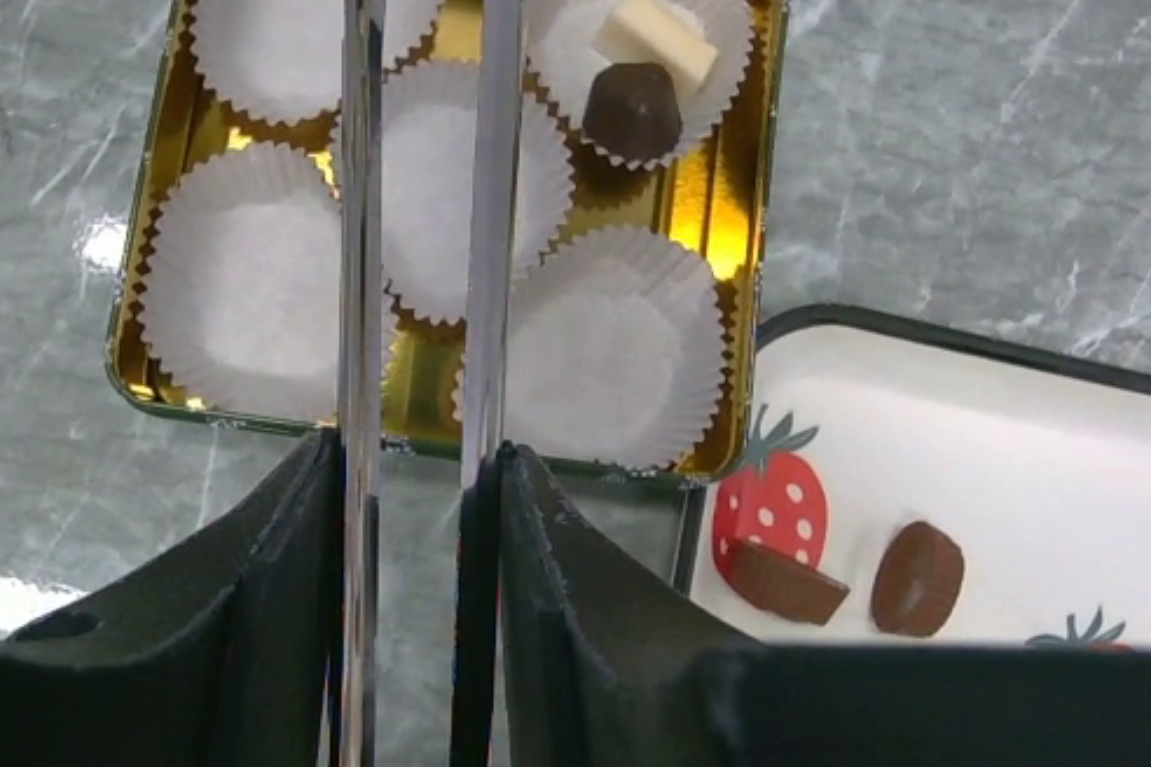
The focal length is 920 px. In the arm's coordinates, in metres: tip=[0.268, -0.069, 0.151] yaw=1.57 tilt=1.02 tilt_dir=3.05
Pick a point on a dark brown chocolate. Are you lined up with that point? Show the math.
Dark brown chocolate: pixel (635, 108)
Spot straight below the gripper: (372, 467)
Gap right in the picture ≈ 0.074 m
Gap up in the picture ≈ 0.108 m
Picture right, in the arm's axes = (cos(yaw), sin(yaw)) = (cos(1.57), sin(1.57)) = (0.001, 1.000)
Picture up, in the arm's axes = (-sin(yaw), cos(yaw)) = (-1.000, 0.001)
Move = gap right × picture right + gap up × picture up = 0.074 × (0.001, 1.000) + 0.108 × (-1.000, 0.001) = (-0.108, 0.074) m
Target = tip + move = (0.268, -0.069) + (-0.108, 0.074) = (0.160, 0.005) m
Length of the move = √((-0.108)² + 0.074²) = 0.131 m
Lined up (within 0.02 m)? 0.131 ≥ 0.02, so no
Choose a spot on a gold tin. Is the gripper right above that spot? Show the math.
Gold tin: pixel (756, 136)
Spot straight below the gripper: (372, 467)
Gap right in the picture ≈ 0.107 m
Gap up in the picture ≈ 0.097 m
Picture right, in the arm's axes = (cos(yaw), sin(yaw)) = (cos(1.57), sin(1.57)) = (0.001, 1.000)
Picture up, in the arm's axes = (-sin(yaw), cos(yaw)) = (-1.000, 0.001)
Move = gap right × picture right + gap up × picture up = 0.107 × (0.001, 1.000) + 0.097 × (-1.000, 0.001) = (-0.097, 0.107) m
Target = tip + move = (0.268, -0.069) + (-0.097, 0.107) = (0.171, 0.038) m
Length of the move = √((-0.097)² + 0.107²) = 0.144 m
Lined up (within 0.02 m)? 0.144 ≥ 0.02, so no
